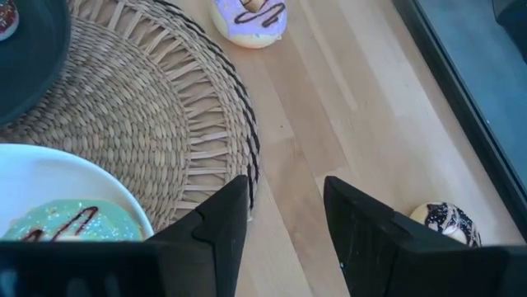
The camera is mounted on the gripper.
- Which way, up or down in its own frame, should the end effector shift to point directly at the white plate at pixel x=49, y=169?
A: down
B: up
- A
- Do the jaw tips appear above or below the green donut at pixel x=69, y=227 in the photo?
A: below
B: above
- B
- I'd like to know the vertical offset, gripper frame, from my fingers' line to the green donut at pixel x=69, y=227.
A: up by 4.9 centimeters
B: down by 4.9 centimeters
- B
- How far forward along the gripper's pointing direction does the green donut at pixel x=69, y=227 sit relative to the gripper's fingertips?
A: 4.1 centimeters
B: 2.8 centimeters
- A
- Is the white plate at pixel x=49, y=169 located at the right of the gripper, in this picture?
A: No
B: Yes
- A
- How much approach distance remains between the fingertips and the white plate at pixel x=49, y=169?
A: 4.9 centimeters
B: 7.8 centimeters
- B
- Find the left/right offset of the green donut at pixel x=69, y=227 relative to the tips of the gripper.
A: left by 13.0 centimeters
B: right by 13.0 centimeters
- A
